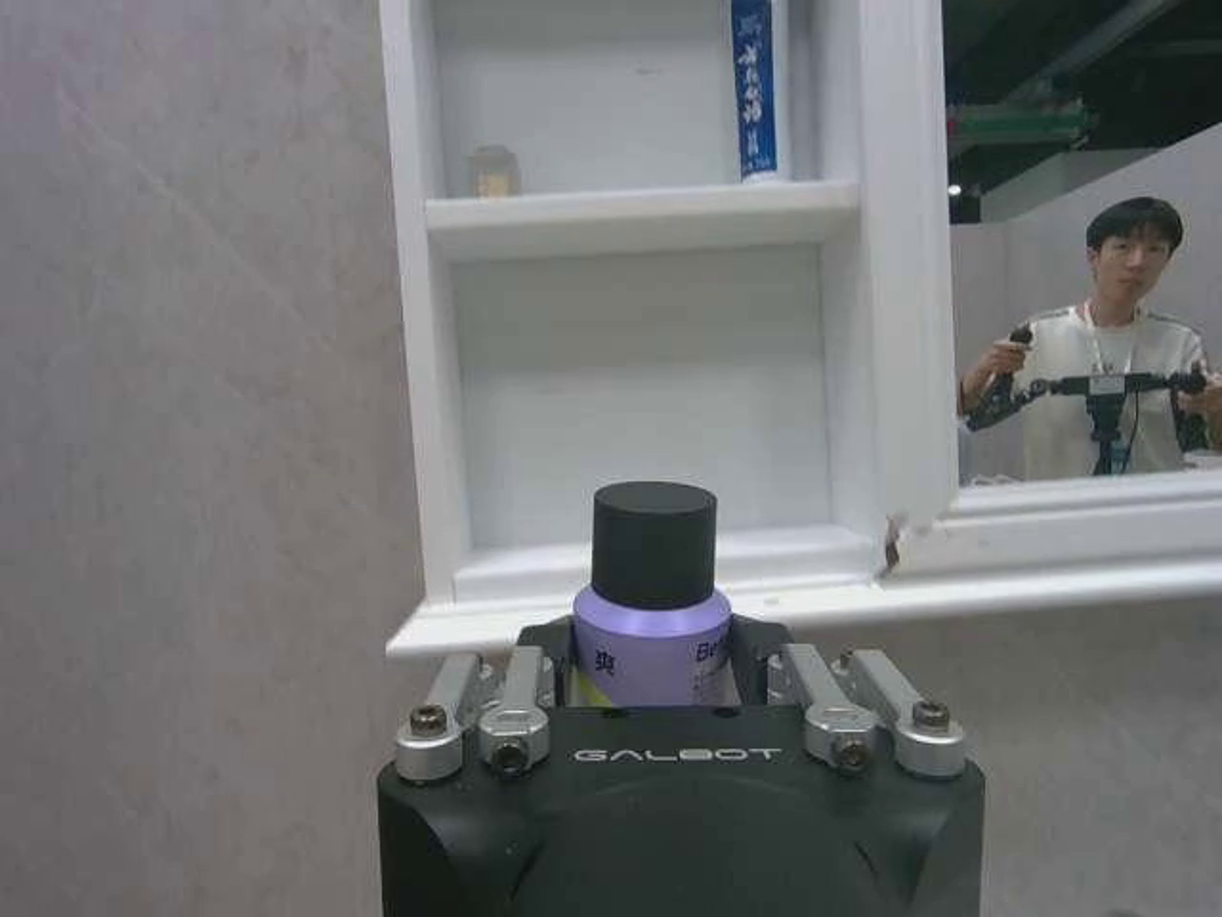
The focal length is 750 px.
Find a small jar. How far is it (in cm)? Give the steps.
Location: (493, 172)
Opposite edges: (470, 173), (516, 168)
Apparent size = √((516 - 470)² + (173 - 168)²) = 46 px
Real size ≈ 2.9 cm
Distance = focal length × real size / apparent size = 750 × 2.9 / 46 = 47.3 cm
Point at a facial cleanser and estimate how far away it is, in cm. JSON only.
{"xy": [755, 86], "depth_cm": 48.9}
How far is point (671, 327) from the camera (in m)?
0.54
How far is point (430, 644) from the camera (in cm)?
41.3
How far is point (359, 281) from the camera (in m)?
0.53
